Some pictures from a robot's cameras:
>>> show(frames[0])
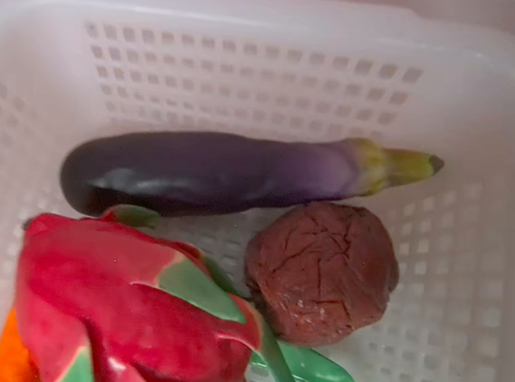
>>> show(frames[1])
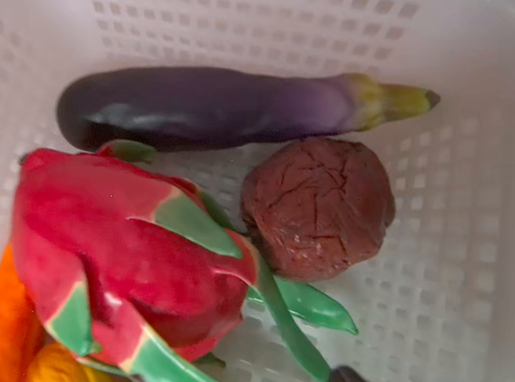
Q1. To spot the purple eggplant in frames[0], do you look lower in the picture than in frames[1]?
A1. yes

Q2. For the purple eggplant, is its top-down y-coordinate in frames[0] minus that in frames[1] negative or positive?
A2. positive

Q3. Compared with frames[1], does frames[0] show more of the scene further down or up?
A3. up

